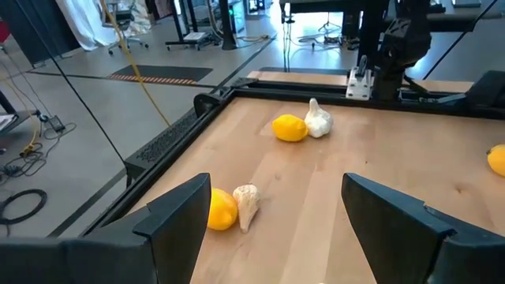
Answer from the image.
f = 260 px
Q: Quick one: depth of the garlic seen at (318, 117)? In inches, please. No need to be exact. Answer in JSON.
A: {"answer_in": 19}
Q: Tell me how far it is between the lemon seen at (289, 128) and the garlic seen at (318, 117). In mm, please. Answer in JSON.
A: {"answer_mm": 60}
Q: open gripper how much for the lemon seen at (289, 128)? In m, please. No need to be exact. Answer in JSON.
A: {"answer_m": 0.07}
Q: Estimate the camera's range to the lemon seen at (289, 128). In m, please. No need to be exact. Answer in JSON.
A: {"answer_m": 0.48}
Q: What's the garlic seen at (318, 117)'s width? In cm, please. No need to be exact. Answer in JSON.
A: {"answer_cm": 5}
